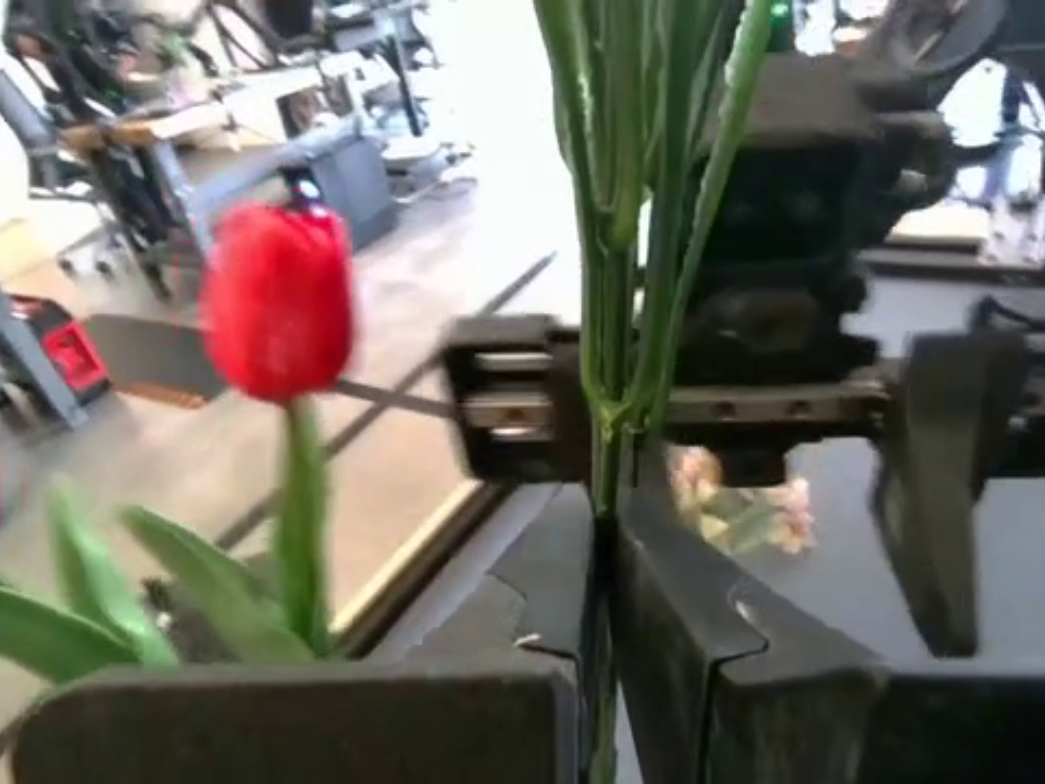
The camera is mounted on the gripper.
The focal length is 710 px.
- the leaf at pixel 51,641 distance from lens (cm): 18.2
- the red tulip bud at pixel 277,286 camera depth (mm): 155
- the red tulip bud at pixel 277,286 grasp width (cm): 3.3
